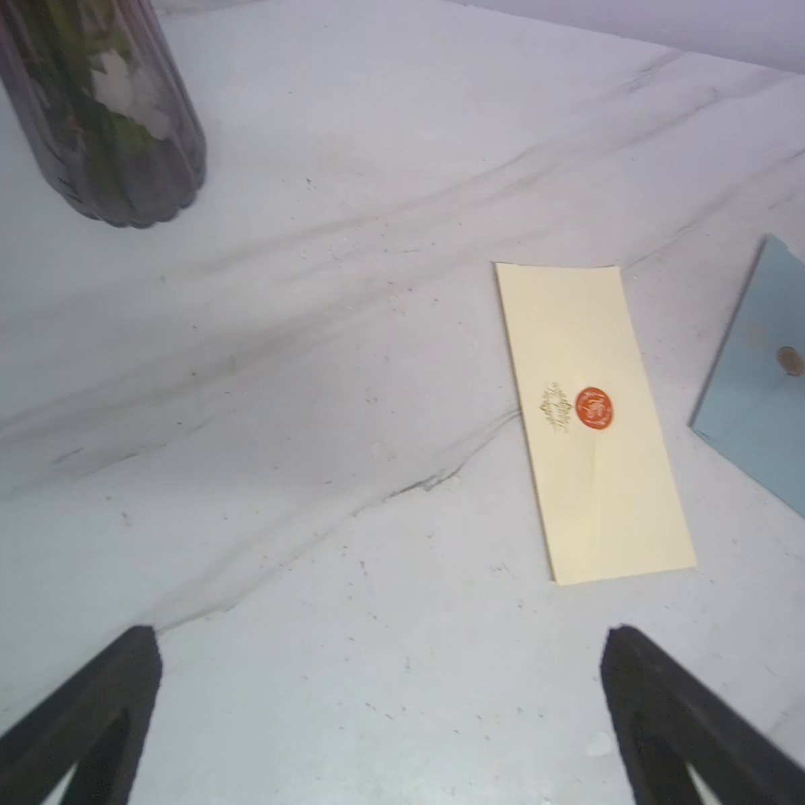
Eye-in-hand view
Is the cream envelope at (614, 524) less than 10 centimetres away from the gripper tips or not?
No
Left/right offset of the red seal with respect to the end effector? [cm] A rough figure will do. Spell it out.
Right fifteen centimetres
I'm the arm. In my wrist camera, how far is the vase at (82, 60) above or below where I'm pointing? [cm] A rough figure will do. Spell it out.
Up thirteen centimetres
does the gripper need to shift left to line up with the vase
Yes
